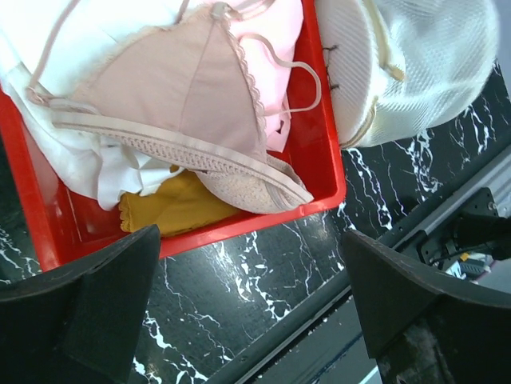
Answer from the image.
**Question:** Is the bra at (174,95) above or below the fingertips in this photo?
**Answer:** above

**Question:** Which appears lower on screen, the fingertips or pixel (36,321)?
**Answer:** pixel (36,321)

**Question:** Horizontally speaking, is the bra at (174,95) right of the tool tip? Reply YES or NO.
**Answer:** NO

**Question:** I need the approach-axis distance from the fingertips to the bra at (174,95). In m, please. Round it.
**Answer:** 0.15 m

